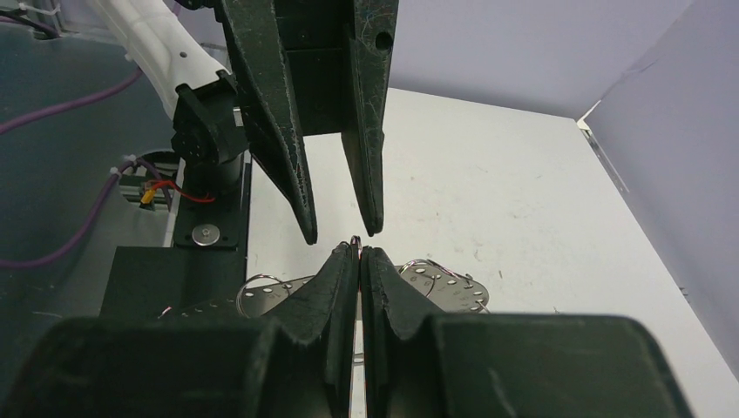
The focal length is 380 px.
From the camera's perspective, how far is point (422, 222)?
0.551 meters

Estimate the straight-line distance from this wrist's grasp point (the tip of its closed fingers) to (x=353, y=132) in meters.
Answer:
0.055

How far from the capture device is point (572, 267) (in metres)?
0.589

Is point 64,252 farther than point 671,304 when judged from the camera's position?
No

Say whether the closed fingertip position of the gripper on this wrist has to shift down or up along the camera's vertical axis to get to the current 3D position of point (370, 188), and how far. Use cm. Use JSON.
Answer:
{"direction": "up", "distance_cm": 2.7}

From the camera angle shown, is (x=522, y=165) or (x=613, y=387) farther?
(x=522, y=165)

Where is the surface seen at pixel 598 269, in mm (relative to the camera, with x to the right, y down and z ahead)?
(373, 98, 605)

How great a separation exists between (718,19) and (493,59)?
1.196 ft

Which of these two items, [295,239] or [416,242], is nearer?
[295,239]

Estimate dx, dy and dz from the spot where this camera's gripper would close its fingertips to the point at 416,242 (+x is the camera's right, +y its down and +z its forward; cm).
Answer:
(7.1, 2.9, 37.6)

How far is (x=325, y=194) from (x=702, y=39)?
0.716 m

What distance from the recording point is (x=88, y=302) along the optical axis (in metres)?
0.364

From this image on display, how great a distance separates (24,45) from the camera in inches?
20.61

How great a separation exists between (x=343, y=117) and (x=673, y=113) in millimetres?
788

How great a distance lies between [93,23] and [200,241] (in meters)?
0.417

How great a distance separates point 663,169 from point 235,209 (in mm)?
777

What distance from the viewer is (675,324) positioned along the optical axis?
22.99 inches

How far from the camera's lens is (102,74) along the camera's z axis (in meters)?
0.535

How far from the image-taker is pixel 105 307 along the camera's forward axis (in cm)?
36.3

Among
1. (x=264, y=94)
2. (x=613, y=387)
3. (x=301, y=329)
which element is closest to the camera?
(x=613, y=387)

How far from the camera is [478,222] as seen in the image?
585mm

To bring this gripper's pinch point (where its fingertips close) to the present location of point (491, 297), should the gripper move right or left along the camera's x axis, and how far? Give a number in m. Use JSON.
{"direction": "right", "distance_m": 0.171}

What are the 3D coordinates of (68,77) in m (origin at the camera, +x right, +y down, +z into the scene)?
(-0.412, -0.180, 0.515)

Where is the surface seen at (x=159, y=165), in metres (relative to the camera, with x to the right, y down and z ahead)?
(-0.262, -0.054, 0.474)

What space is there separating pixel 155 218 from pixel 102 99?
21.3 centimetres

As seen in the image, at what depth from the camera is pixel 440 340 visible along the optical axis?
36 millimetres

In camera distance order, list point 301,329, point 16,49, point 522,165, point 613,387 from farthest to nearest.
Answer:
point 522,165 > point 16,49 > point 301,329 > point 613,387
